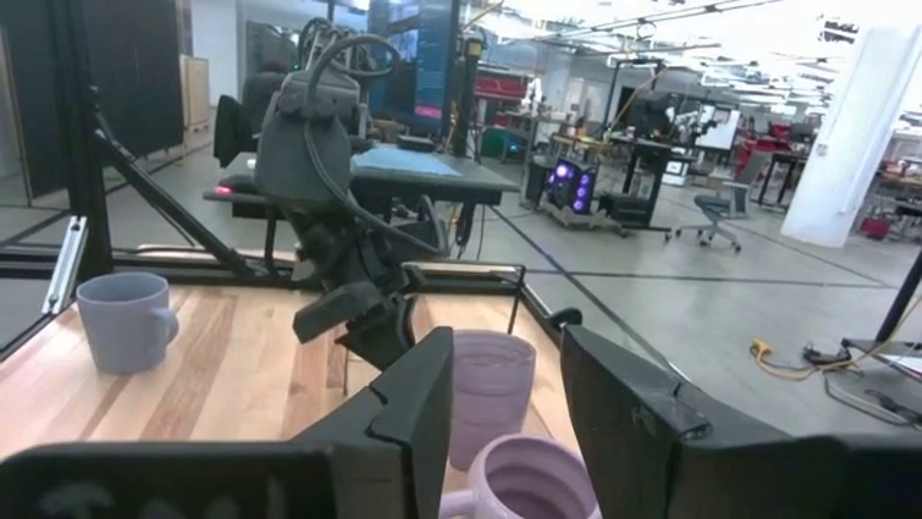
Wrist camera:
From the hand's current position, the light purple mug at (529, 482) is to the right.
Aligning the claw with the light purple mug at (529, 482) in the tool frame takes 4 centimeters to the right and 20 centimeters down.
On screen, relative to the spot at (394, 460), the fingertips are higher.
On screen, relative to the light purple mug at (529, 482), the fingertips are higher.
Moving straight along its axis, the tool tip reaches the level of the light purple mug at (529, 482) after 15 centimeters.
